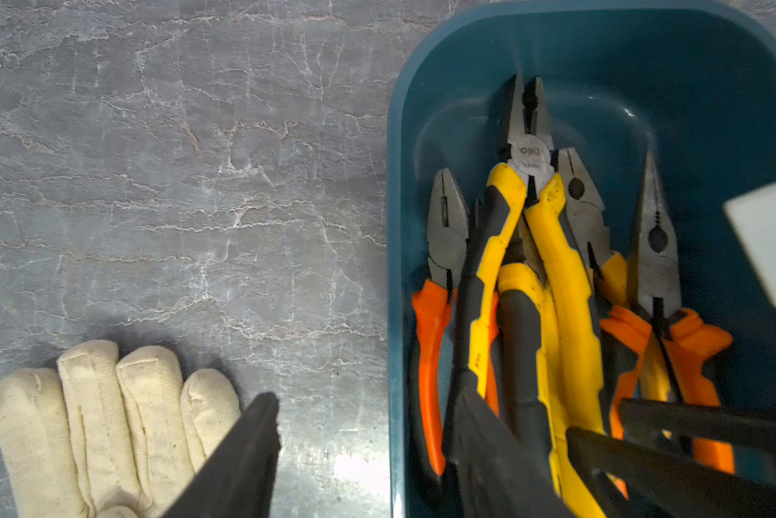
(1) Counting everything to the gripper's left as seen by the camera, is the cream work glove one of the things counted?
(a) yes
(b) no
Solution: (a) yes
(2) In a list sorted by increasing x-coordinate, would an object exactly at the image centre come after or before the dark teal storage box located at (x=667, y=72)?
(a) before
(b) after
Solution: (a) before
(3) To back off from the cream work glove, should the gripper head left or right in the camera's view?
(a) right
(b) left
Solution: (a) right
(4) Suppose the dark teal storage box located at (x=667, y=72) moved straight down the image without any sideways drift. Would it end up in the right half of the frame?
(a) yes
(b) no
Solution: (a) yes
